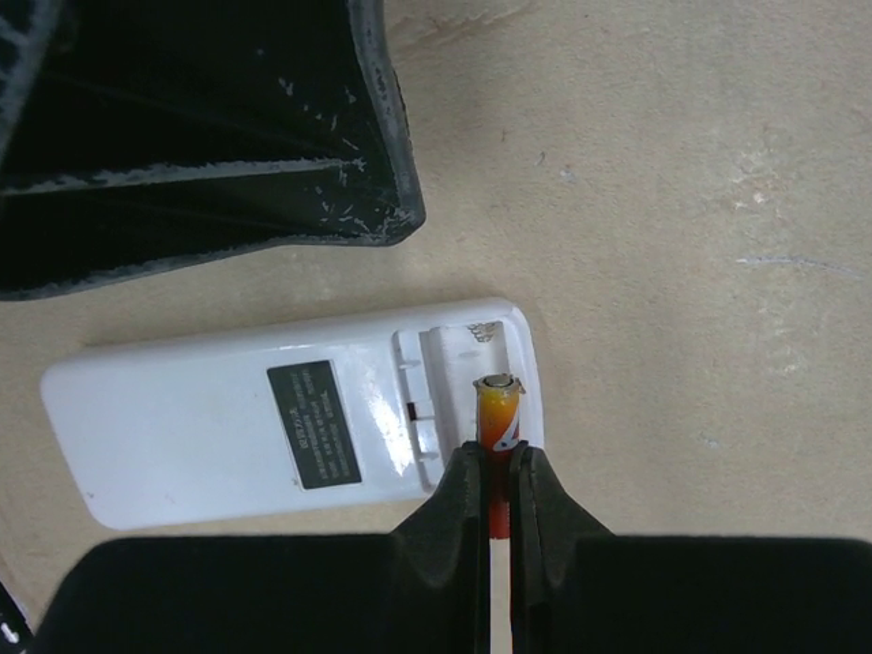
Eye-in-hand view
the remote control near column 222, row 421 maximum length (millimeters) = 133
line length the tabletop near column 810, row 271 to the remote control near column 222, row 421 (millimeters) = 166
